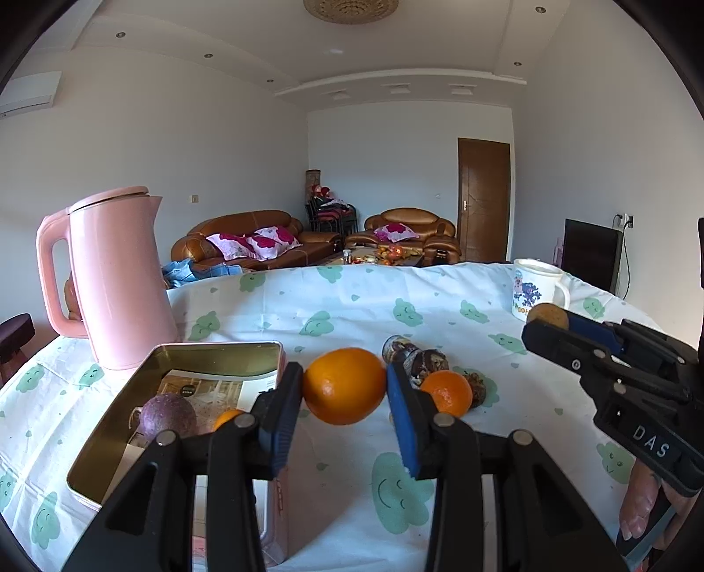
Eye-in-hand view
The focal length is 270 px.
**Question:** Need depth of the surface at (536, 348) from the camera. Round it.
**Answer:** 0.12 m

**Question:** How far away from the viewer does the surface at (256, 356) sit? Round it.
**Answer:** 0.26 m

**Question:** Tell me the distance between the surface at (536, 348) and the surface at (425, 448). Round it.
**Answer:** 0.09 m

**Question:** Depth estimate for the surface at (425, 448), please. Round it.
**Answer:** 0.07 m

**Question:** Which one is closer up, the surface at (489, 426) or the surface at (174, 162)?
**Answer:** The surface at (489, 426)

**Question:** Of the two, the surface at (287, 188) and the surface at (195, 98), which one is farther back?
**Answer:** The surface at (287, 188)

